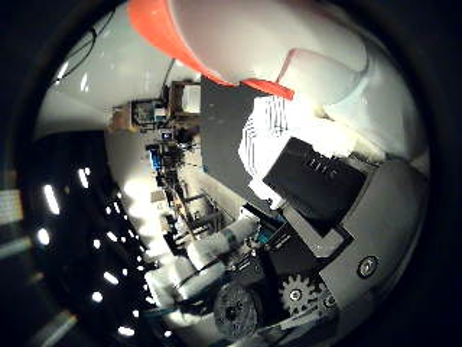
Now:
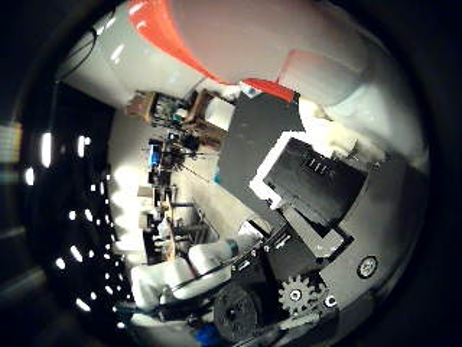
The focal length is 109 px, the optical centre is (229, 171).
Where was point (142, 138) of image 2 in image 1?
[137, 147]
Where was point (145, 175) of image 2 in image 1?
[152, 181]
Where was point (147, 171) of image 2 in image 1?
[154, 176]
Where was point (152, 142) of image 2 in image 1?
[148, 148]
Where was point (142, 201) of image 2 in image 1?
[157, 206]
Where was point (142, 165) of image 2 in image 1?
[146, 173]
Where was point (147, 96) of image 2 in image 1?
[125, 108]
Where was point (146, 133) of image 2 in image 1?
[139, 142]
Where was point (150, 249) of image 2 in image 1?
[175, 248]
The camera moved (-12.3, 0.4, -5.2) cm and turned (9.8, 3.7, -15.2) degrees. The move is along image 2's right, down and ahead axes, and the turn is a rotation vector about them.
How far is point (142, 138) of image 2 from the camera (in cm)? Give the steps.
Same point in image 1: (137, 147)
Lens distortion: too large to triangulate
Depth by eye ≈ 410.3 cm
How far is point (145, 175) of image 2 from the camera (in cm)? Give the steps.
Same point in image 1: (152, 181)
Lens distortion: too large to triangulate
Depth by eye ≈ 454.2 cm
